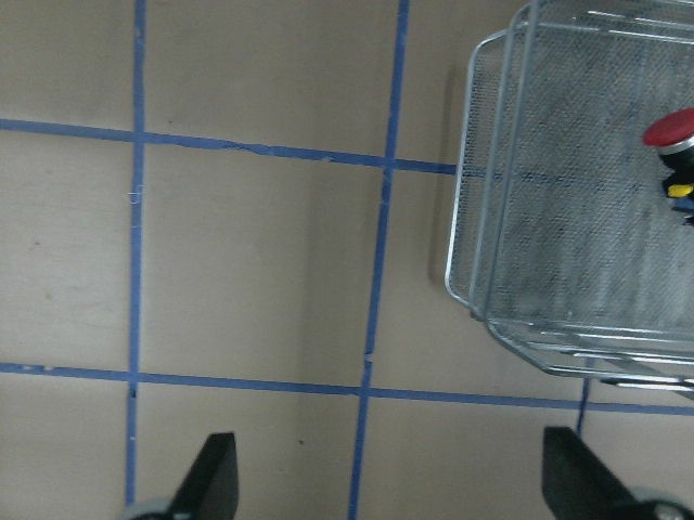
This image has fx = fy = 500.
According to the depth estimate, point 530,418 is 54.9 cm from the camera.
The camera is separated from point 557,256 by 50.2 cm.
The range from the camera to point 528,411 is 54.7 cm.
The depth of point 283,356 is 52.0 cm.
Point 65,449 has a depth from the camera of 52.2 cm.
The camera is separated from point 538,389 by 54.4 cm.
